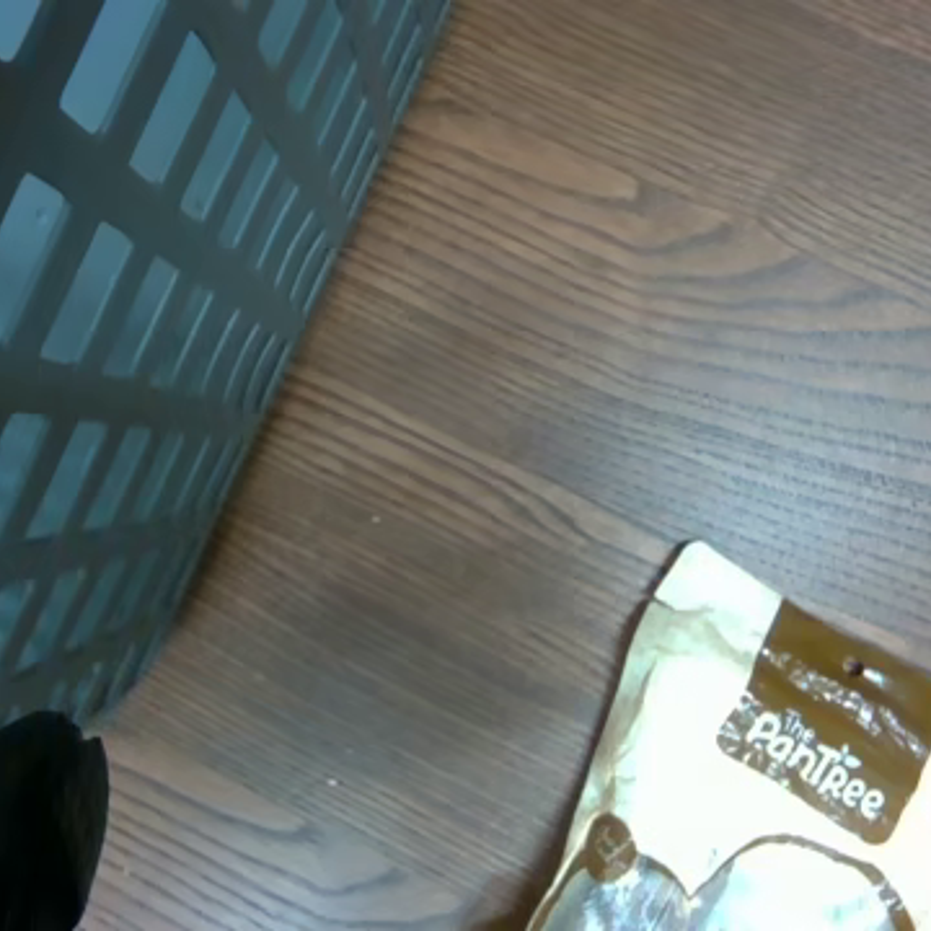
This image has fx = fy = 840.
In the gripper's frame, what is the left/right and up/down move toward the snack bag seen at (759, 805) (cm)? right 9.5 and down 17.0
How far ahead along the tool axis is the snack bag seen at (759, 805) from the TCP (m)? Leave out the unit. 0.147
